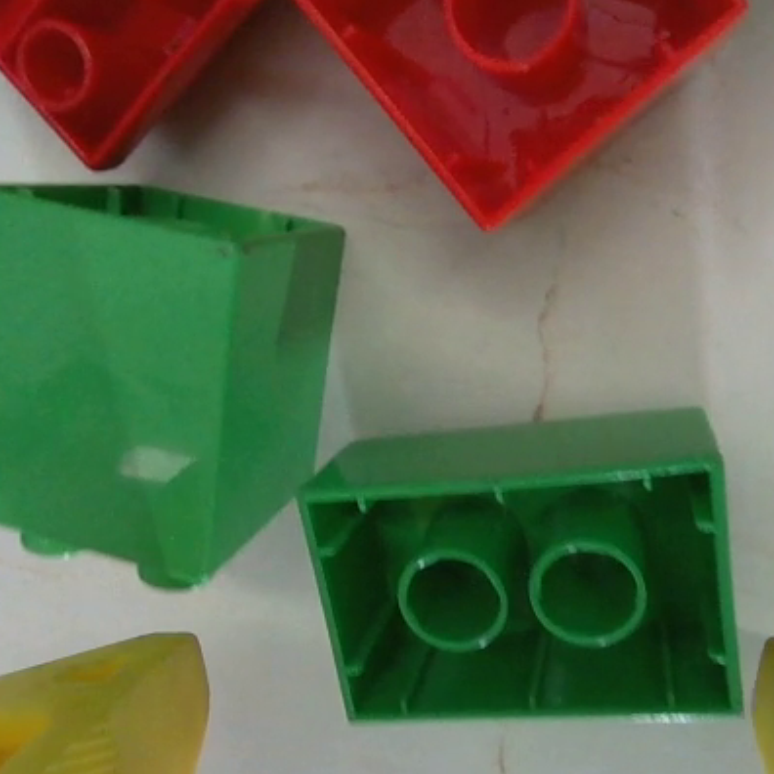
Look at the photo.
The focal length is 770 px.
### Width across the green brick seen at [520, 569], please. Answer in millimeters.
47 mm

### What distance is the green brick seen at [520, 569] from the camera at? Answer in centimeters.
9.5 cm

